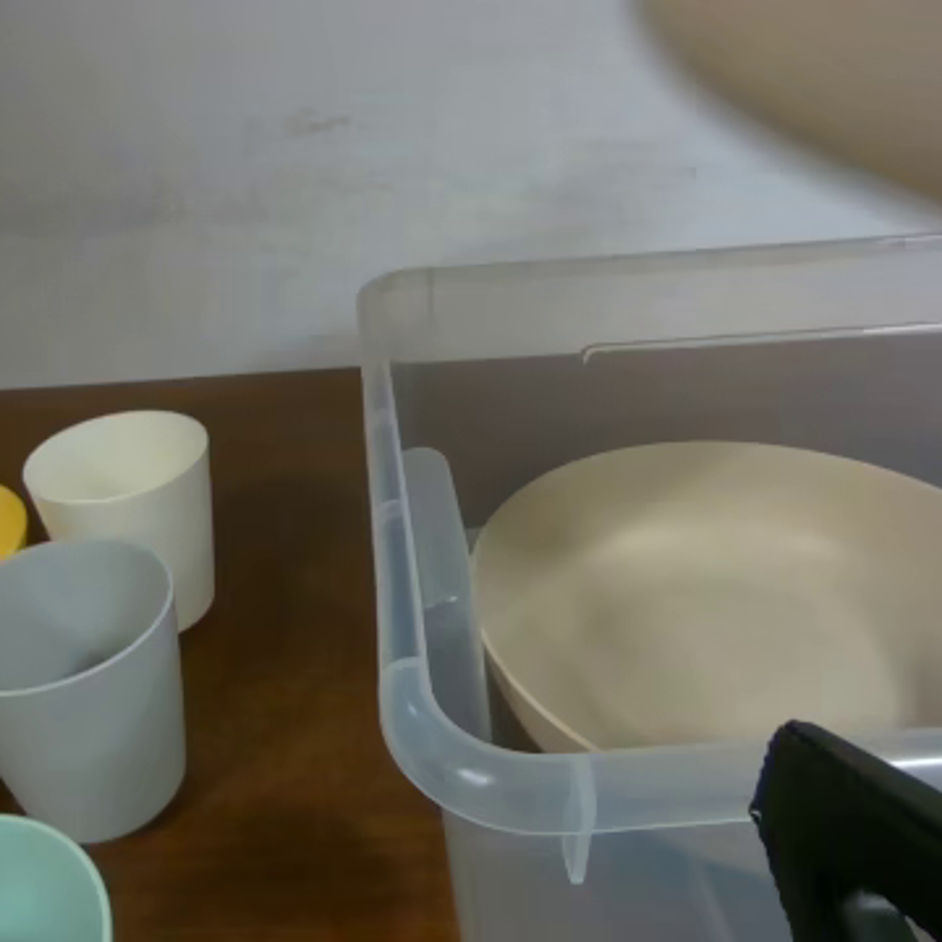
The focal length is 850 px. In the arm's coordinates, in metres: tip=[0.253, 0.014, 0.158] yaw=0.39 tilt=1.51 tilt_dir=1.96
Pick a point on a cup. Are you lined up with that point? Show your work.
Cup: at (51, 642)
Where the gripper would land if lowered straight down: below the image
Error right in the image ≈ -0.117 m
Error up in the image ≈ 0.164 m
Image right, in the arm's axes = (cos(yaw), sin(yaw)) = (cos(0.39), sin(0.39)) = (0.925, 0.380)
Image up, in the arm's axes = (-sin(yaw), cos(yaw)) = (-0.380, 0.925)
Move = error right · image right + error up · image up = -0.117 · (0.925, 0.380) + 0.164 · (-0.380, 0.925) = (-0.171, 0.107) m
Goal = tip + move = (0.253, 0.014) + (-0.171, 0.107) = (0.082, 0.121) m
Length of the move = √((-0.171)² + 0.107²) = 0.202 m
Lined up (within 0.02 m)? 0.202 ≥ 0.02, so no
